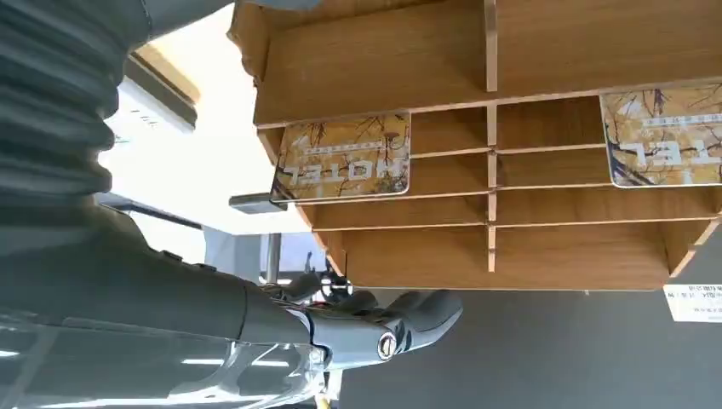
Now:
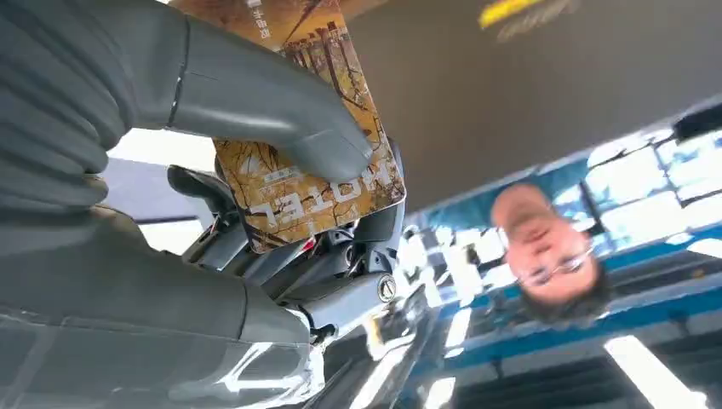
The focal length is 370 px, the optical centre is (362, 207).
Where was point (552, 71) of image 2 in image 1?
[547, 346]
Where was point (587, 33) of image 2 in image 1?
[591, 326]
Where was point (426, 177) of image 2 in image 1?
[398, 391]
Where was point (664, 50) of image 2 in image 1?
[656, 381]
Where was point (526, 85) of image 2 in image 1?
[520, 348]
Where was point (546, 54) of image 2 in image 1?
[547, 326]
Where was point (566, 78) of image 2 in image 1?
[558, 361]
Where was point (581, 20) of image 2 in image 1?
[589, 309]
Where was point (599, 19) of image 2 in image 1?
[606, 317]
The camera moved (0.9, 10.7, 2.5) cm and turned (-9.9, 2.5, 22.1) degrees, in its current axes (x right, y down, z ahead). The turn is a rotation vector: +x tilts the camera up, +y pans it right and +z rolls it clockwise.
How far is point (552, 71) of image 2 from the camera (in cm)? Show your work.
Match in image 1: (547, 346)
Lens distortion: small
With the camera's turn undone = (547, 346) rotated by (9.9, -2.5, -22.1) degrees = (547, 205)
Shift in y = 205 - 71 = 134 px
Pixels from centre = 205 - 207 = -2 px
Depth = (focal length * move down - pixels from centre * move ahead) / shift = (370 * 10.7 - (-2) * 2.5) / 134 = (3959 - (-5)) / 134 = 3964 / 134 = 29.6 cm
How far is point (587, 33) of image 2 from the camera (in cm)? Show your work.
Match in image 1: (591, 326)
Lens distortion: small
With the camera's turn undone = (591, 326) rotated by (9.9, -2.5, -22.1) degrees = (580, 172)
Shift in y = 172 - 33 = 139 px
Pixels from centre = 172 - 207 = -35 px
Depth = (focal length * move down - pixels from centre * move ahead) / shift = (370 * 10.7 - (-35) * 2.5) / 139 = (3959 - (-87.5)) / 139 = 4046.5 / 139 = 29.1 cm
